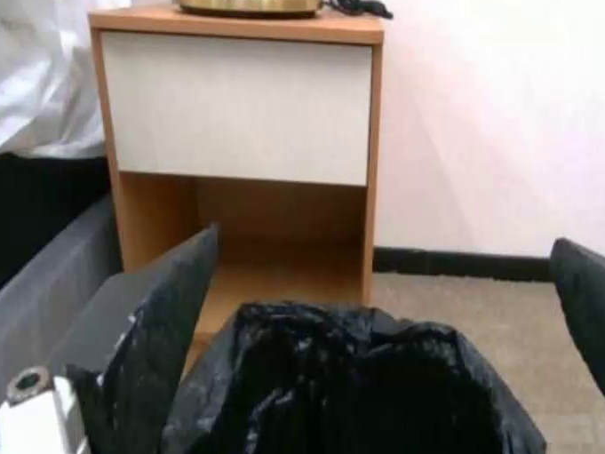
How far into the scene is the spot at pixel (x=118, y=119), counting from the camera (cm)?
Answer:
64.5
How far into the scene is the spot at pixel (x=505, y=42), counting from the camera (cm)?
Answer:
85.0
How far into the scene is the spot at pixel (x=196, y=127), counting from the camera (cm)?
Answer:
63.4
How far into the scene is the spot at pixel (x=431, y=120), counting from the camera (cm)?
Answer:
91.7
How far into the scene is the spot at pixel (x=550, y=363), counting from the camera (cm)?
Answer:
77.0
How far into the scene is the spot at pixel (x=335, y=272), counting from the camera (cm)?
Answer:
87.1
